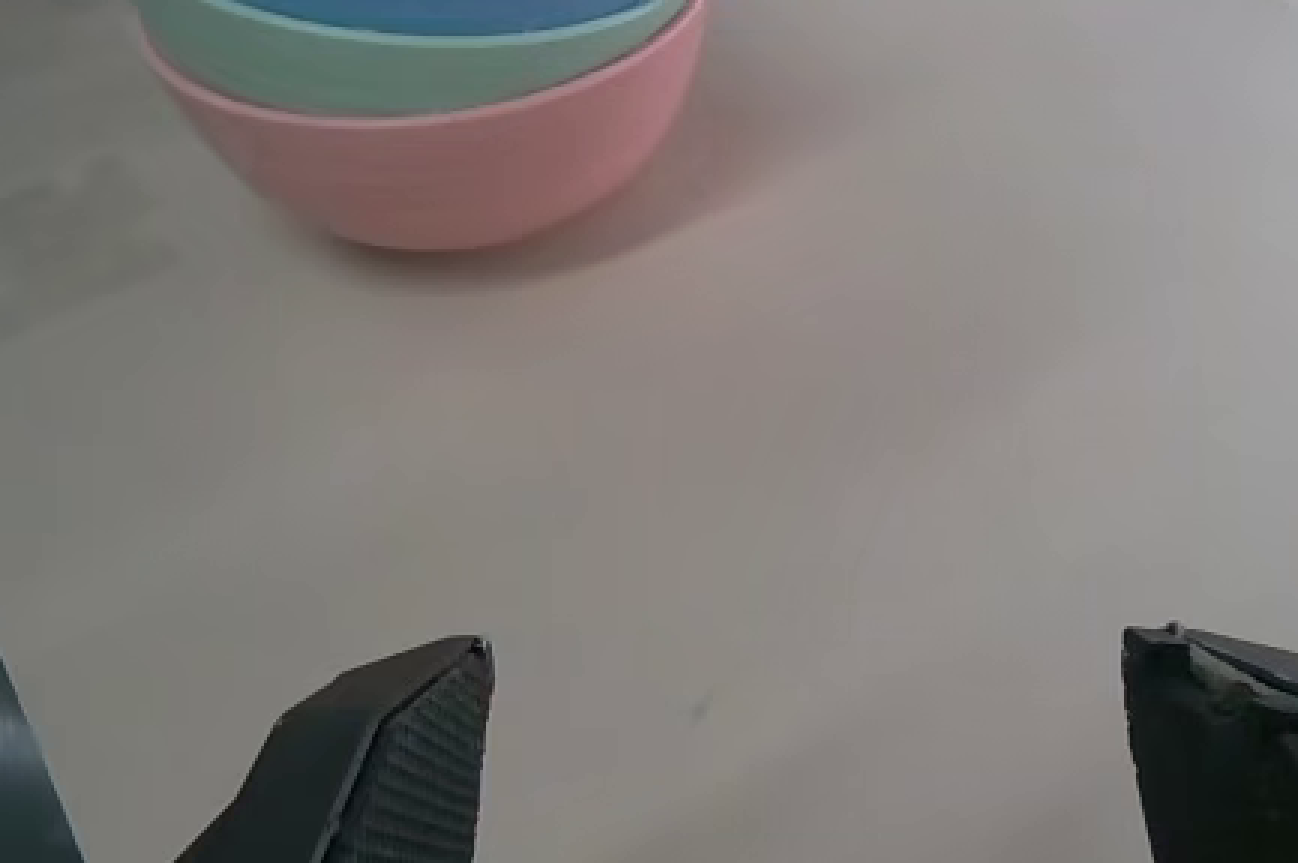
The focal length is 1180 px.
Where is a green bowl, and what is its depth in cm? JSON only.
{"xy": [244, 52], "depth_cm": 23.4}
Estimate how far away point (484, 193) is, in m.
0.259
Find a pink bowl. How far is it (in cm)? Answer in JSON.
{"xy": [484, 175], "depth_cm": 25.5}
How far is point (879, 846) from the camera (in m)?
0.183
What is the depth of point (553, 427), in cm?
25.4
